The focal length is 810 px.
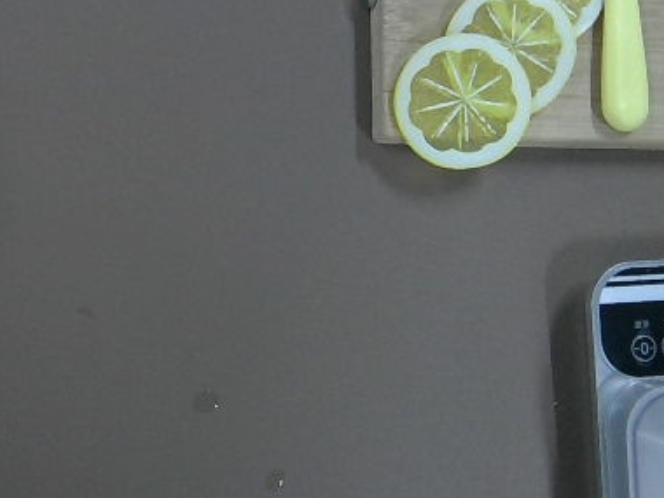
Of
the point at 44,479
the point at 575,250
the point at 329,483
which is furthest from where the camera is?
the point at 575,250

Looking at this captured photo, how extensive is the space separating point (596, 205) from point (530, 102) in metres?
0.067

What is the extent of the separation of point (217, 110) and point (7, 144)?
0.090 meters

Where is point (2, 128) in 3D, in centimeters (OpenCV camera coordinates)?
(-13.8, -5.1, 33.0)

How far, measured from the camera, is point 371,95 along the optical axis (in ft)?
1.204

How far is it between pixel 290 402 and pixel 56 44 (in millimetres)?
184

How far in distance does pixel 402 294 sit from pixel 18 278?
167mm

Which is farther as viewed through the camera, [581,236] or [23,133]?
[581,236]

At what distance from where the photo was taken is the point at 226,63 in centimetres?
35.2

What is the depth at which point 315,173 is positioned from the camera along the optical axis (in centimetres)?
36.1

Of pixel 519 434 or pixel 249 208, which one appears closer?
pixel 249 208

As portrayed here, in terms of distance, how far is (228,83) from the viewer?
1.156 ft

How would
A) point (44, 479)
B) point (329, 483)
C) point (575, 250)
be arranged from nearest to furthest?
point (44, 479)
point (329, 483)
point (575, 250)

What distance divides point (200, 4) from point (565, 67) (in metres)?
0.161

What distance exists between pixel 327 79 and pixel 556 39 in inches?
3.93

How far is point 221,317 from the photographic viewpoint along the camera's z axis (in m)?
0.350

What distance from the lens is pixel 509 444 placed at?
1.243 feet

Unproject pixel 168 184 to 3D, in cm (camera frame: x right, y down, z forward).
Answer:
(-7.0, -2.8, 34.5)

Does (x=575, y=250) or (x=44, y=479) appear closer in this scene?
(x=44, y=479)

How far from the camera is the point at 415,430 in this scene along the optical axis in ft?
1.210

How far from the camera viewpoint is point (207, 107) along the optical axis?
35.0cm

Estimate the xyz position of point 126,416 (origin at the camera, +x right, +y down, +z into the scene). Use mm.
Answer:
(-87, 71, 339)

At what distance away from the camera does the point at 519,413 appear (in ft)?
1.248
